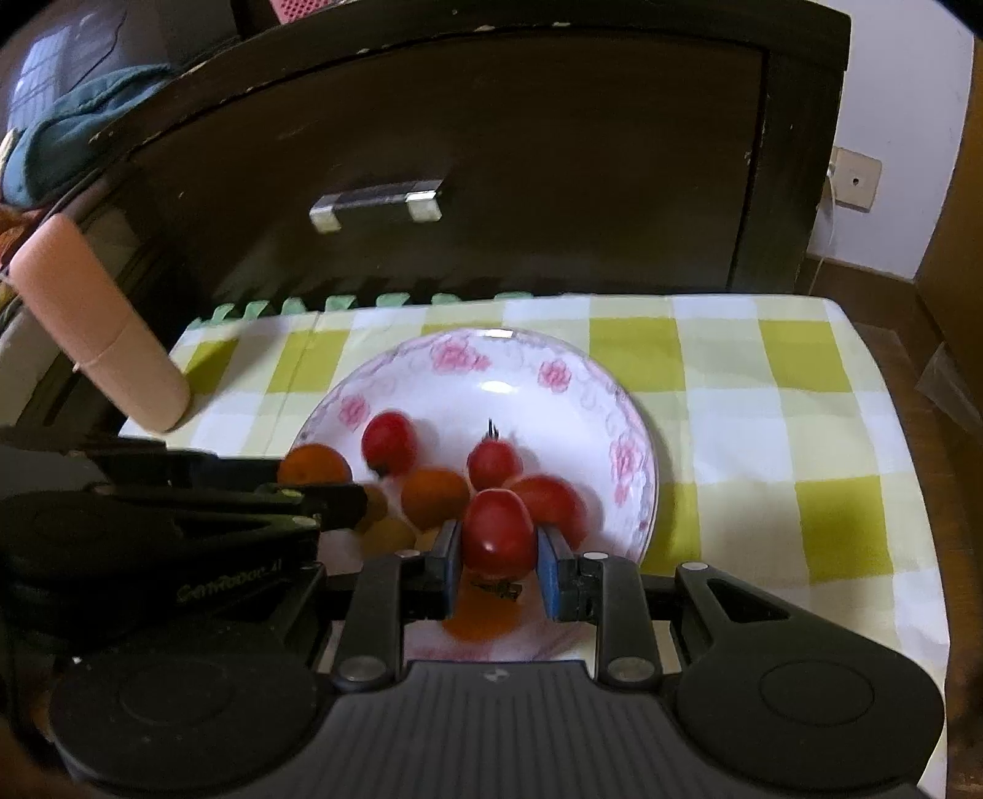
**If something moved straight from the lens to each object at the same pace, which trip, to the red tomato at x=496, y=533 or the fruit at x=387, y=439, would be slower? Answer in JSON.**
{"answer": "the fruit"}

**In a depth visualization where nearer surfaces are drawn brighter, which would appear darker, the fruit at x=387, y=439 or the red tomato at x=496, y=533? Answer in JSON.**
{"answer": "the fruit"}

